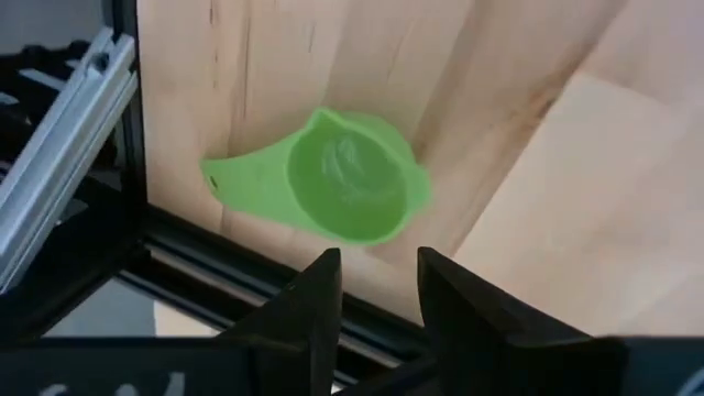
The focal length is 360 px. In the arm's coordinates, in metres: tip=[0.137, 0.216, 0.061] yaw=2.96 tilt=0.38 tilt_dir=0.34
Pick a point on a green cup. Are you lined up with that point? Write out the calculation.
Green cup: at (336, 182)
Where the gripper would land: (411, 191)
Error right in the picture ≈ -0.036 m
Error up in the picture ≈ -0.007 m (as if seen from straight overhead; perspective puts the point's pixel above the landing spot)
Picture right, in the arm's axes = (cos(yaw), sin(yaw)) = (cos(2.96), sin(2.96)) = (-0.984, 0.181)
Picture up, in the arm's axes = (-sin(yaw), cos(yaw)) = (-0.181, -0.984)
Move = error right × picture right + error up × picture up = -0.036 × (-0.984, 0.181) + (-0.007) × (-0.181, -0.984) = (0.037, 0.000) m
Goal = tip + move = (0.137, 0.216) + (0.037, 0.000) = (0.174, 0.216) m
Length of the move = √(0.037² + 0.000²) = 0.037 m
Lined up (within 0.02 m)? 0.037 ≥ 0.02, so no
